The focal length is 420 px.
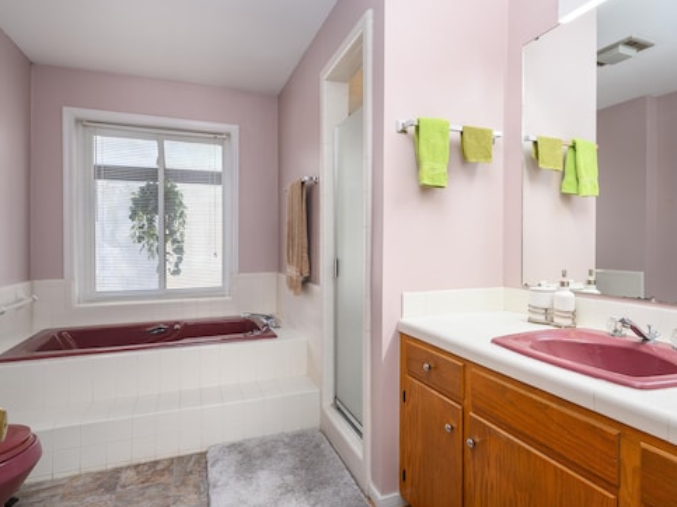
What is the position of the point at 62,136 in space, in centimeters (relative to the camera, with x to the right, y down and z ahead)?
(-214, -92, 345)

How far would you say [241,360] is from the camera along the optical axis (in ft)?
9.61

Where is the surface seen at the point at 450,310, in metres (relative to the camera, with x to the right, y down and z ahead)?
(0.51, 0.25, 1.83)

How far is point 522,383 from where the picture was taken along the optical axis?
1.10m

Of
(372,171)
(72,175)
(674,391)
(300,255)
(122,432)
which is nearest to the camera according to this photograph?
(674,391)

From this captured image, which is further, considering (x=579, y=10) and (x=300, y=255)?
(x=300, y=255)

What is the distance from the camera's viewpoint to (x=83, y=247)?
3.62m

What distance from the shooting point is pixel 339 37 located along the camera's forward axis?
2.32 m

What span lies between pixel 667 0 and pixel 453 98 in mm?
811

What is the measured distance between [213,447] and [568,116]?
2.58m

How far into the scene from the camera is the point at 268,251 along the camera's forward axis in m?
4.01

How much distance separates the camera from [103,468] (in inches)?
94.0

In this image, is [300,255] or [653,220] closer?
[653,220]

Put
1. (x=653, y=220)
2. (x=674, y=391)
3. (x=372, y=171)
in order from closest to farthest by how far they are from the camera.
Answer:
(x=674, y=391) → (x=653, y=220) → (x=372, y=171)

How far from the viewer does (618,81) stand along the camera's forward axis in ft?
4.85

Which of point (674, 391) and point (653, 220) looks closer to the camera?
point (674, 391)

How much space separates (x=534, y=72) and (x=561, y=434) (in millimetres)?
1539

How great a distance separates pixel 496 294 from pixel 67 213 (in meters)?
3.32

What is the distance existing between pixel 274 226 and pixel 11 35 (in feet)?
7.32

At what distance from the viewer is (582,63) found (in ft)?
5.26

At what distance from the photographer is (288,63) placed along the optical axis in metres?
3.26

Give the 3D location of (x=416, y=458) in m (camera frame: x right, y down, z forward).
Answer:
(0.32, 0.82, 1.65)

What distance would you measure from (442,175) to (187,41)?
2222mm
